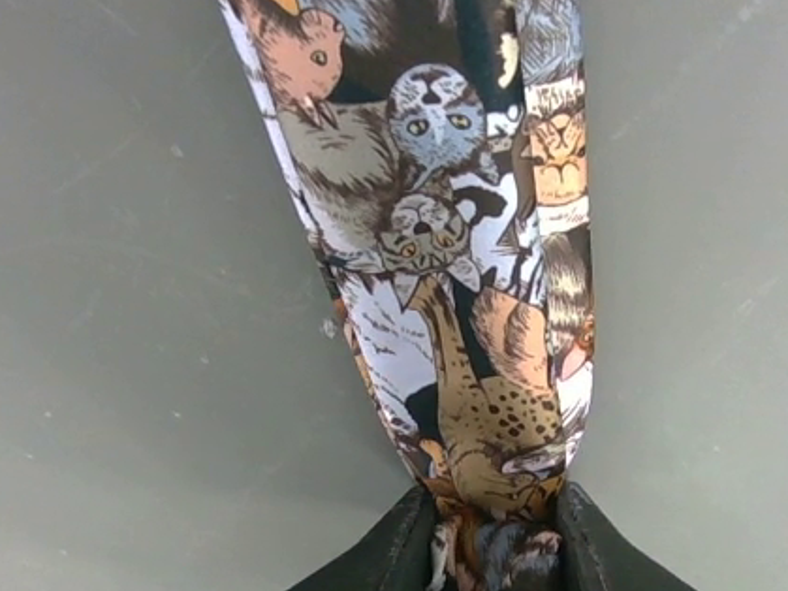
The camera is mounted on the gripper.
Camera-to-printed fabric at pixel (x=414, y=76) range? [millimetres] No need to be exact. 85 mm
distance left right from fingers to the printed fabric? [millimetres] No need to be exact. Left: 10 mm
